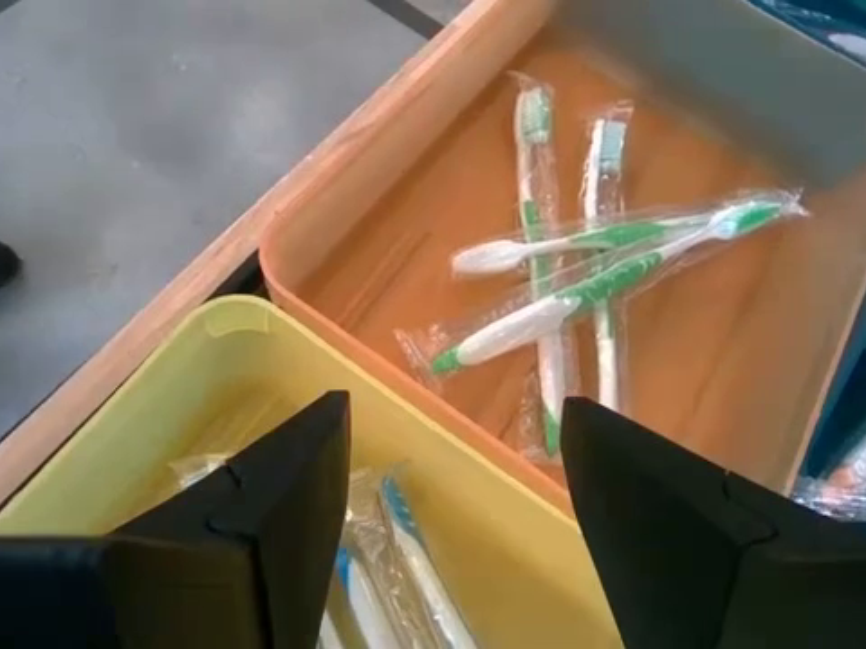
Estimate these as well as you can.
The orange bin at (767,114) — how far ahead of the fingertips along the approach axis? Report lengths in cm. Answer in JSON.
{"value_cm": 22.0}
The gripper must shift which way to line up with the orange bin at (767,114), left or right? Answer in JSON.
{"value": "right"}
